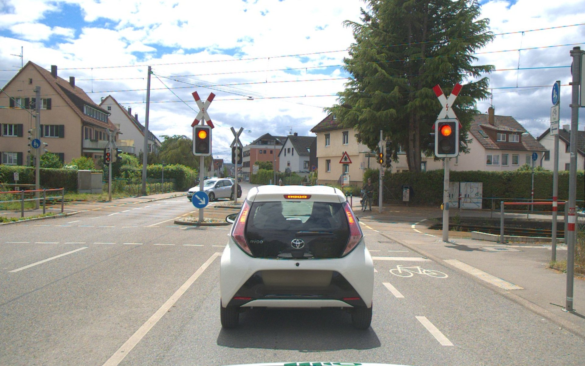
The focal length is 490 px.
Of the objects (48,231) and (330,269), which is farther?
(48,231)

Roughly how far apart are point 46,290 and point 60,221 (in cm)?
1254

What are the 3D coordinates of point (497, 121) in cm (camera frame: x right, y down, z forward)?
(2609, -731, 6416)

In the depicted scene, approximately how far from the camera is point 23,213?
20318 mm

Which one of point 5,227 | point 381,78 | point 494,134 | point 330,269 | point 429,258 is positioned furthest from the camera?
point 494,134

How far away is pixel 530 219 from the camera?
72.8ft

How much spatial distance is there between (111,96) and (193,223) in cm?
6934

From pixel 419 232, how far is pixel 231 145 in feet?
50.6

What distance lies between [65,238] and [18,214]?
8519 millimetres

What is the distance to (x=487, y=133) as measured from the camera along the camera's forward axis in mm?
60231

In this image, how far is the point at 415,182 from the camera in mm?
27890

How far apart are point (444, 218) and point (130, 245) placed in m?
15.9

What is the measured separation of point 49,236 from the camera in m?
13.1

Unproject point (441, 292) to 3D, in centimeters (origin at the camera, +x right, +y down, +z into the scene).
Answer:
(206, 153, 705)

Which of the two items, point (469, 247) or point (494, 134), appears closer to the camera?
point (469, 247)

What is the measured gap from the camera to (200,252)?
10457mm

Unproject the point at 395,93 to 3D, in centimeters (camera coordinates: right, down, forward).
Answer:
(488, -409, 2433)

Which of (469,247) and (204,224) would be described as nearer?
(469,247)

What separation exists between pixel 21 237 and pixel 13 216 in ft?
21.9

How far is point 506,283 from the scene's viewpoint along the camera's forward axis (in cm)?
765

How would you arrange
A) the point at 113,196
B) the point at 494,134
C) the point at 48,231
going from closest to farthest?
1. the point at 48,231
2. the point at 113,196
3. the point at 494,134

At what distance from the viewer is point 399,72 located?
1076 inches

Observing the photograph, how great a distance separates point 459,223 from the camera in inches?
904
